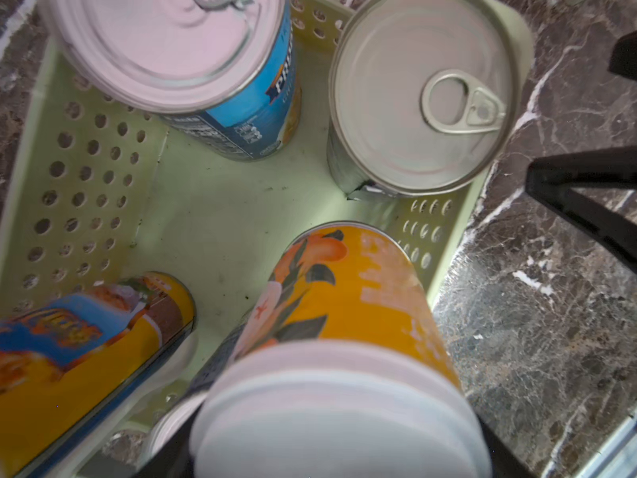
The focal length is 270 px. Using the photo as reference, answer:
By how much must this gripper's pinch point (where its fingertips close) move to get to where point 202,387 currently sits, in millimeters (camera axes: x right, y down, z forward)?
(-55, 8, 21)

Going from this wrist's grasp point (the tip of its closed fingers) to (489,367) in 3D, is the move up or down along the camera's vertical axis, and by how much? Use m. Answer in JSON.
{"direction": "down", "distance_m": 0.055}

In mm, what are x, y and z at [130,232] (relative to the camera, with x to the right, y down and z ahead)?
(-144, -5, 216)

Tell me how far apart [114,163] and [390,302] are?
0.198 m

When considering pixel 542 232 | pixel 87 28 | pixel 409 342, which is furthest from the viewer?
pixel 542 232

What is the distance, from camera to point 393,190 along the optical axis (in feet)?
0.346

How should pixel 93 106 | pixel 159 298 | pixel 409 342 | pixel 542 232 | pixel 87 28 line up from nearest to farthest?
pixel 409 342 < pixel 87 28 < pixel 93 106 < pixel 159 298 < pixel 542 232

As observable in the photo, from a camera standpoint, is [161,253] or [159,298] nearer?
[159,298]

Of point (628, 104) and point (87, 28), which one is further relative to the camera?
point (628, 104)

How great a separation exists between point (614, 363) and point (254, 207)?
34.0cm

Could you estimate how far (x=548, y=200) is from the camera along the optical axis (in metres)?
0.104

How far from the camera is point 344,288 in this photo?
65mm

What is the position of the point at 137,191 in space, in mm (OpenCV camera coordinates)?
(-133, -33, 208)

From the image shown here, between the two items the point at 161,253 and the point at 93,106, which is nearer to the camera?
the point at 93,106

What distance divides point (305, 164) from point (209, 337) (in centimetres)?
15.3

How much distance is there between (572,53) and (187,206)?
0.323 meters

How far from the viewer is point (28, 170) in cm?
13.7

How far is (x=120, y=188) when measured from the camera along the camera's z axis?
0.193 metres

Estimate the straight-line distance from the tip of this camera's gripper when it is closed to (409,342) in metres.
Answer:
0.052

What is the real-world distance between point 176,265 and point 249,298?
0.063 metres

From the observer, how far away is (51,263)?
164 millimetres

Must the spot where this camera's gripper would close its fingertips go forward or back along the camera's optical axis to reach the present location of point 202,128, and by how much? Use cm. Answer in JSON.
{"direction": "forward", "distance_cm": 2.7}

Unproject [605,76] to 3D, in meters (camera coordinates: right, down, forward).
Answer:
(0.229, -0.121, 0.199)

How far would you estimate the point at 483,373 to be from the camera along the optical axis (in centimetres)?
22.7

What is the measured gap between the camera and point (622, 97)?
200mm

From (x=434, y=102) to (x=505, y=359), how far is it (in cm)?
22.7

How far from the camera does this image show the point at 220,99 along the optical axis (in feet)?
0.336
